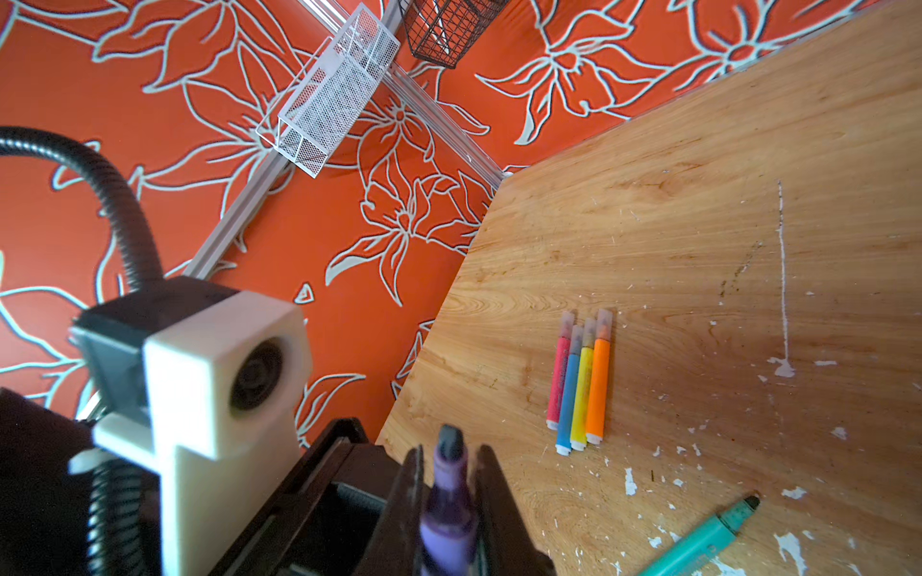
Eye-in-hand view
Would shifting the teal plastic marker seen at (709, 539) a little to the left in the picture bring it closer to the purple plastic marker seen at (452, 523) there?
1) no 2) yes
2) yes
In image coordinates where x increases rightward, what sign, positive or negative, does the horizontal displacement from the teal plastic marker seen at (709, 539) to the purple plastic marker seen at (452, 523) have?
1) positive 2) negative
2) negative
